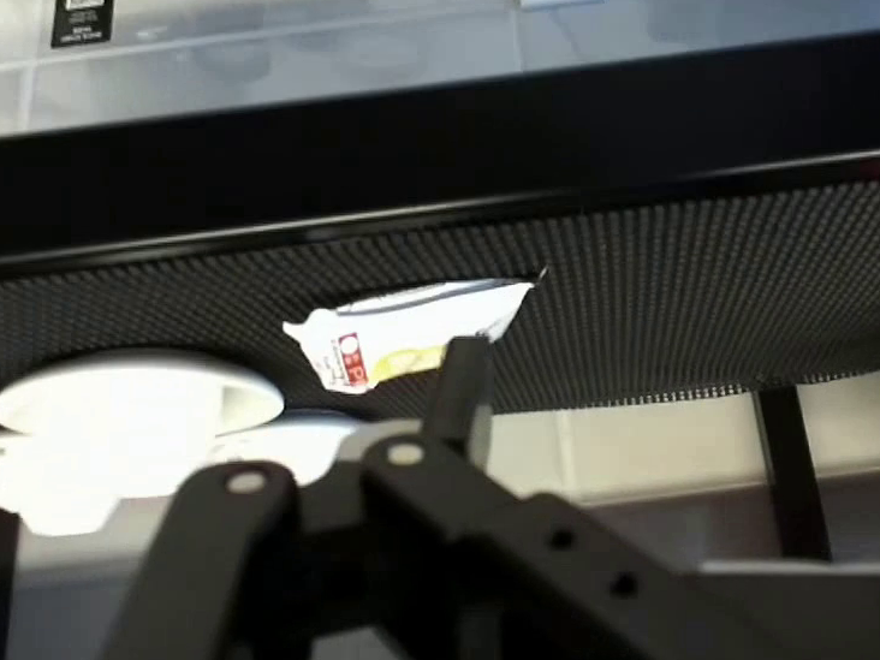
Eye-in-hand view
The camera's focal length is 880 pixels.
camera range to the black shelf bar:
29 centimeters.
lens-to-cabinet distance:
37 centimeters.
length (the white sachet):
8 centimeters.
